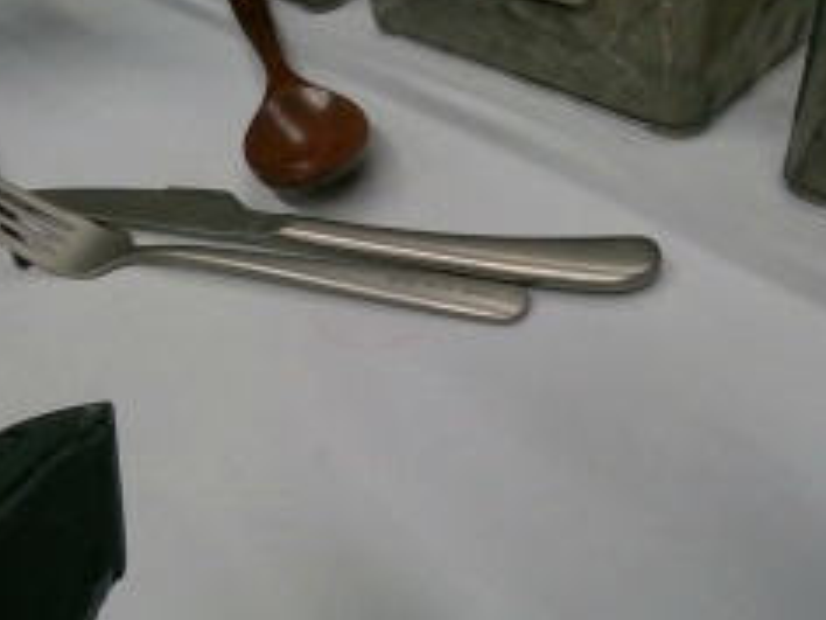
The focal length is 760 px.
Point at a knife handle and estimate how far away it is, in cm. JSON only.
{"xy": [589, 264], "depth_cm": 19.7}
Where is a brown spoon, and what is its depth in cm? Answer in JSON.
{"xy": [309, 124], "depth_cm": 23.8}
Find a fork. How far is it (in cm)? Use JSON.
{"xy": [78, 250], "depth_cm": 24.6}
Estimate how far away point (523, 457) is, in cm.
17.1
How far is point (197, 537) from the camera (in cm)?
17.4
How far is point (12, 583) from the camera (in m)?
0.06
